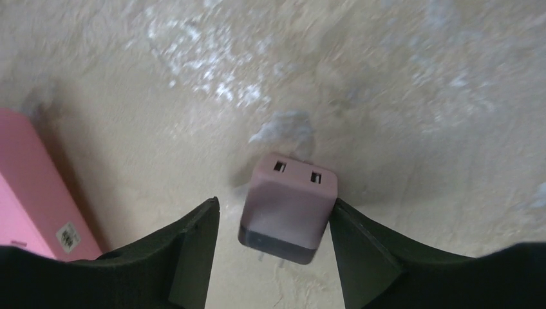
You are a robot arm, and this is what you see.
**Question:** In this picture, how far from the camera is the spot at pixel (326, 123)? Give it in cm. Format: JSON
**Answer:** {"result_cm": 13.2}

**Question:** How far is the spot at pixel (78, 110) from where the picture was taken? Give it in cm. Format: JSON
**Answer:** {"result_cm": 15.5}

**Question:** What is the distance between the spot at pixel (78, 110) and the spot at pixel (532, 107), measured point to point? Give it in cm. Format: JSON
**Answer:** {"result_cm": 22.0}

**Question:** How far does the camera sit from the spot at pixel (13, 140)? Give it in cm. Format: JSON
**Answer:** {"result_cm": 14.6}

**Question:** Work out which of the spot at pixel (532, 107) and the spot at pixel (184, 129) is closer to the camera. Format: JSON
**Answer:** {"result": "spot at pixel (532, 107)"}

